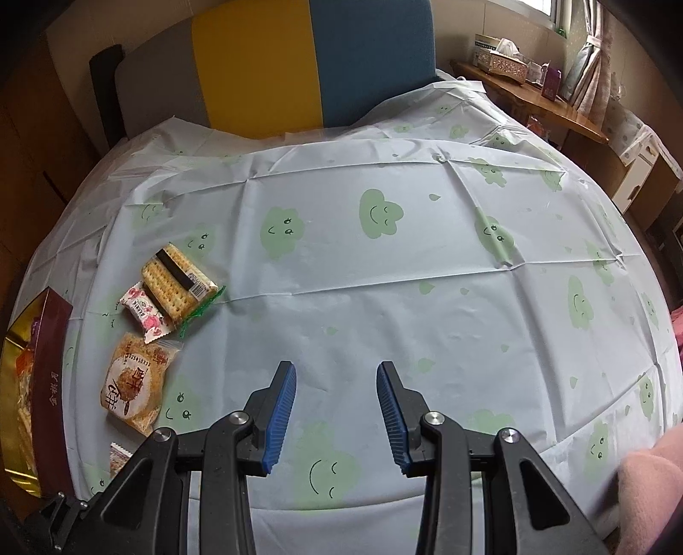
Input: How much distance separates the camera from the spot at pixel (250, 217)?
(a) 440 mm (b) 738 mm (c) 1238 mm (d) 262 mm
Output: d
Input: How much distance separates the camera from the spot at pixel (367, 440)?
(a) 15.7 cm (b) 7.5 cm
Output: a
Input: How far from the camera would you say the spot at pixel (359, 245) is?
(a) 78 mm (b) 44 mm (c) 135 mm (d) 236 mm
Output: d
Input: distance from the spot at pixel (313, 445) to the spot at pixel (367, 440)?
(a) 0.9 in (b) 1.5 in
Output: b
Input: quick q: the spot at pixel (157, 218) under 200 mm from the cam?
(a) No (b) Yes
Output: a
